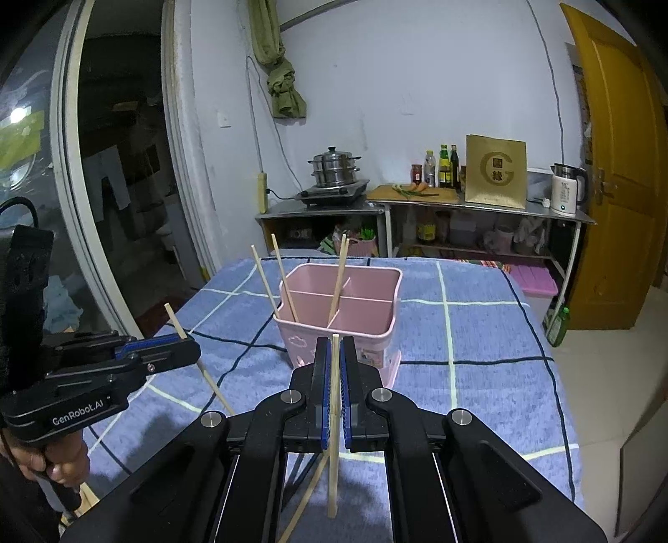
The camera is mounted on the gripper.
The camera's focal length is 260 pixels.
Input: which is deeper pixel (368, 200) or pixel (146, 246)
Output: Pixel (146, 246).
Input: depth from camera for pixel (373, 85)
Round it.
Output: About 1.2 metres.
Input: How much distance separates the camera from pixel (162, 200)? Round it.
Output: About 2.5 metres.
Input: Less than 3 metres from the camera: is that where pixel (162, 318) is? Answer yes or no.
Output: Yes.
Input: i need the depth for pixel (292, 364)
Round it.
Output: About 0.3 metres.
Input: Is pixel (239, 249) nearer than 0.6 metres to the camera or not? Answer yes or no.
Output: No.
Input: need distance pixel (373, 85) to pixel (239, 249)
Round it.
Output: About 1.3 metres.
